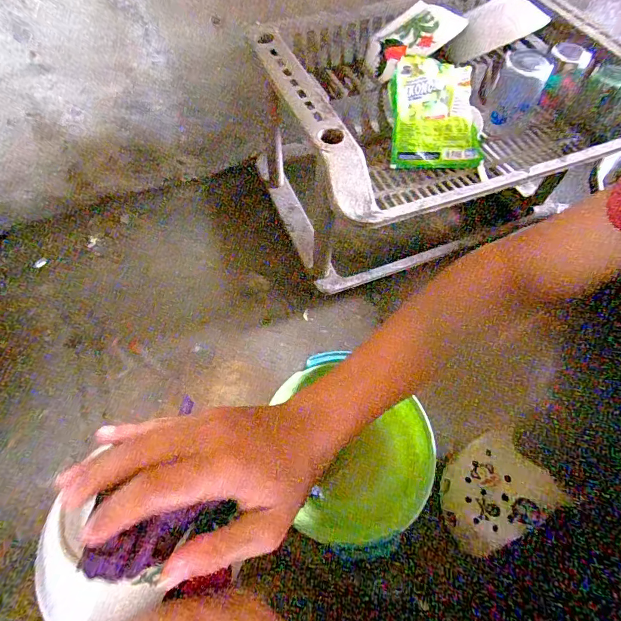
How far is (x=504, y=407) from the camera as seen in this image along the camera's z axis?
60.0 cm

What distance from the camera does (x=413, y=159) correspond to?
51.1cm

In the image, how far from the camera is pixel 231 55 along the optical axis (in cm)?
59.1

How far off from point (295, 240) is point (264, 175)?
0.152 metres

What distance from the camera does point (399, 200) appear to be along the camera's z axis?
0.497 m

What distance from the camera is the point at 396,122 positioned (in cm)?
49.4

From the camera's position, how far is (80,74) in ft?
1.808

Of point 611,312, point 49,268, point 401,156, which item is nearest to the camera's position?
point 401,156

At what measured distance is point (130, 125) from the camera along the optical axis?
644 mm

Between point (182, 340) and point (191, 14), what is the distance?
0.487 meters

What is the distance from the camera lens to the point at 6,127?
578 mm

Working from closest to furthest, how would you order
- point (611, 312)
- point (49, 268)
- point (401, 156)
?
point (401, 156)
point (611, 312)
point (49, 268)

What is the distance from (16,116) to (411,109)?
22.67 inches

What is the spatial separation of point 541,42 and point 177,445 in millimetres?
674

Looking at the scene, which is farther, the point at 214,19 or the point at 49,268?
the point at 49,268

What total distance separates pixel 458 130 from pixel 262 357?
435 millimetres

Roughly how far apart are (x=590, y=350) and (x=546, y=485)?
212mm

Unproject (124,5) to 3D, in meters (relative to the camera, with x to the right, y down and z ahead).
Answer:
(-0.247, -0.407, 0.493)

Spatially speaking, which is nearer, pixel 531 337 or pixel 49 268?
pixel 531 337

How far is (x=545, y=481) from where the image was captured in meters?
0.521

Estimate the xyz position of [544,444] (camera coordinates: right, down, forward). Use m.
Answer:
(0.316, 0.176, 0.556)

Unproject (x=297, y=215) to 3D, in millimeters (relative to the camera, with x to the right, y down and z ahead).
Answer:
(-24, -174, 703)
